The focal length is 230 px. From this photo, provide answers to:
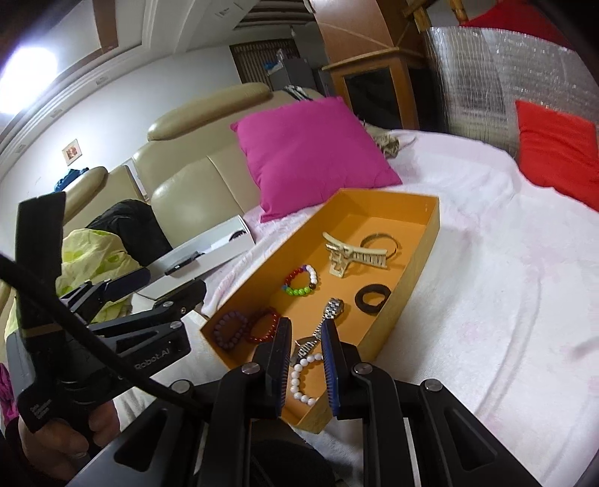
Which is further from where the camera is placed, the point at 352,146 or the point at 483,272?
the point at 352,146

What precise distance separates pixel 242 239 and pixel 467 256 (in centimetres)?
44.5

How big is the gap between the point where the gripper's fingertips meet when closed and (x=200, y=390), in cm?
7.2

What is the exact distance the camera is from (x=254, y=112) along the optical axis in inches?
29.12

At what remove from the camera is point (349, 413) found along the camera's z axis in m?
0.066

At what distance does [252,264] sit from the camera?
1.527 feet

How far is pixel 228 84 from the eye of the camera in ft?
10.233

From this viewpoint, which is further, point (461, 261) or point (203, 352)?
point (203, 352)

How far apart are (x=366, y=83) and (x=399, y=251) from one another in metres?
0.939

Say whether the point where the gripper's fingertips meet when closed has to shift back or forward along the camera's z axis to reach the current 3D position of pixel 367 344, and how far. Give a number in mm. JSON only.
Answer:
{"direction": "forward", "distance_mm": 78}

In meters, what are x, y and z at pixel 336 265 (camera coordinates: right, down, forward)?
(0.052, 0.002, 0.353)

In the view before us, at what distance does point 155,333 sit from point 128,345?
1.8 cm

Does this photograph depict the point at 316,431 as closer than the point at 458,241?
Yes

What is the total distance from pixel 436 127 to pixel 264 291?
1095 mm

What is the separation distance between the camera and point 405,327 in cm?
24.9

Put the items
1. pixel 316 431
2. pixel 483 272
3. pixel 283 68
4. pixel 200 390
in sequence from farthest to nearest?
1. pixel 283 68
2. pixel 483 272
3. pixel 316 431
4. pixel 200 390

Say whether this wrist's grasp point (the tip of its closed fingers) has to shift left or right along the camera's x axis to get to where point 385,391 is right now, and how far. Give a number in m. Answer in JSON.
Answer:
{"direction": "right", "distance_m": 0.026}

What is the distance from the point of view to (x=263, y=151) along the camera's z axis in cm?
54.7

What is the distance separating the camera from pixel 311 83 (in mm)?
3449

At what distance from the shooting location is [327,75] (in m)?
3.549

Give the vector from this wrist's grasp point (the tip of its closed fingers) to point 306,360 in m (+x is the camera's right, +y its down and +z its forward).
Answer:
(0.002, 0.078, 0.128)

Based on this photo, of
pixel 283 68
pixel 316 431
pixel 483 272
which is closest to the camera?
pixel 316 431

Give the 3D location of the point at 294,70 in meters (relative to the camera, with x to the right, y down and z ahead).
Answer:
(-0.158, -3.535, 3.096)

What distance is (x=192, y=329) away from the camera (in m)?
0.394

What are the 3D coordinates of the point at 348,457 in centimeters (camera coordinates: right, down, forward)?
(4.8, 20.1, 17.5)

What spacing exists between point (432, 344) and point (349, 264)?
176 mm

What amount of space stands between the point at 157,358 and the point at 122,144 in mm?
4138
